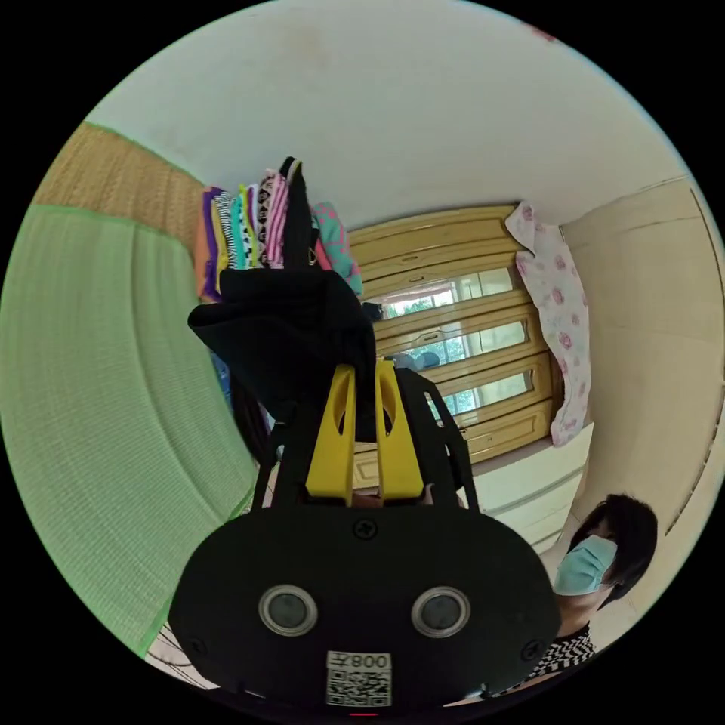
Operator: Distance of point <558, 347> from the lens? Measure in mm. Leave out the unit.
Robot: 1111
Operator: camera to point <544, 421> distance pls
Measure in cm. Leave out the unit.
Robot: 140.5
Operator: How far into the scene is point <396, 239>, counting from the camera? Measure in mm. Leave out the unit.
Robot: 1147
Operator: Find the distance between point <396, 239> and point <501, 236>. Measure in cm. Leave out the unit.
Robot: 71.9
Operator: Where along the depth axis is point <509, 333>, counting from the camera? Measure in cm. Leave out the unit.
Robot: 125.0
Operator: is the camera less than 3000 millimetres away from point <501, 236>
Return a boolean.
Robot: True
